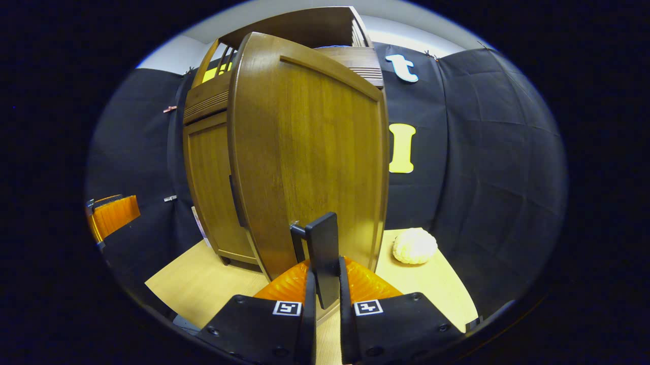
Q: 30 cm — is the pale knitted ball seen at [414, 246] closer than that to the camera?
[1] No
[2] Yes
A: 1
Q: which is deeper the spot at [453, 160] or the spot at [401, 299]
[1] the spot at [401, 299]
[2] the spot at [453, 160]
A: 2
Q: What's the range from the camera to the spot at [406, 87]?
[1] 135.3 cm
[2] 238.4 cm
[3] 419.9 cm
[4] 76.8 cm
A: 4
